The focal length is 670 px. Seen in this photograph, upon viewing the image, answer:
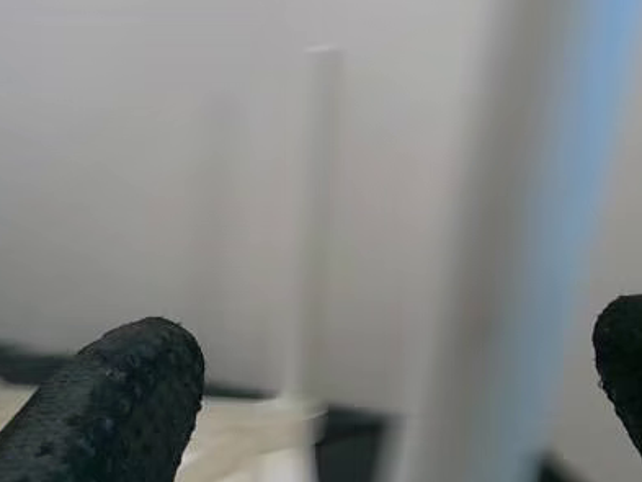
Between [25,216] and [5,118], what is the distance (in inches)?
4.85

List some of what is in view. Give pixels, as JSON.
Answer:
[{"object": "blurred leg", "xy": [520, 293]}]

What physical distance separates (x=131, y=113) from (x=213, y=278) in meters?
0.221

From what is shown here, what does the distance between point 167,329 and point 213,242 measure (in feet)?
2.441

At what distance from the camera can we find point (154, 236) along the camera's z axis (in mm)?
854

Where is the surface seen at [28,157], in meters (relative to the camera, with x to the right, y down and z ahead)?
(-0.366, -0.104, 0.868)

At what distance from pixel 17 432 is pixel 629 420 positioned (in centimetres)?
7.8

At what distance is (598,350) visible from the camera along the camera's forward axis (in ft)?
0.329

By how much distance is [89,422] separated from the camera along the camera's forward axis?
70mm

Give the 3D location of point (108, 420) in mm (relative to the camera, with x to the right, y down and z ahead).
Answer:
(-22, 19, 72)

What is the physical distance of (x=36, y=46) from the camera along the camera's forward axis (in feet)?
2.746

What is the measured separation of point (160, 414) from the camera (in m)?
0.084

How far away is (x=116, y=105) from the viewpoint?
0.831m

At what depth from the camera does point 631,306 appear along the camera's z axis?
0.311ft

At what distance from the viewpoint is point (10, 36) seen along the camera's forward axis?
841mm
